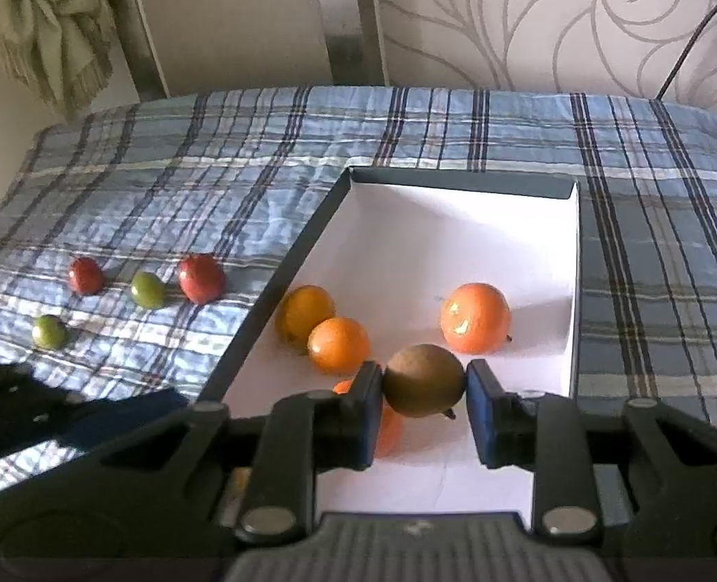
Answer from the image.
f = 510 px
Of pixel x=536, y=67 and pixel x=585, y=578, which one is farther from the camera?
Options: pixel x=536, y=67 | pixel x=585, y=578

pixel x=536, y=67

which of pixel x=662, y=313 and pixel x=398, y=386 does the camera see from farther away
Options: pixel x=662, y=313 | pixel x=398, y=386

pixel x=662, y=313

0.3 m — is pixel x=137, y=115 closer than that to the camera?
Options: No | Yes

No

What's the distance to pixel x=135, y=248 from the camera position?
Options: 0.101 m | 0.870 m | 0.425 m | 0.207 m

0.425 m

How distant is pixel x=28, y=284 from pixel x=662, y=313?
Options: 0.527 m | 1.723 m | 0.953 m | 0.291 m

0.527 m

How far is it from pixel x=585, y=578 over to pixel x=137, y=115?
Options: 0.659 m | 5.915 m | 1.370 m | 2.846 m

0.659 m

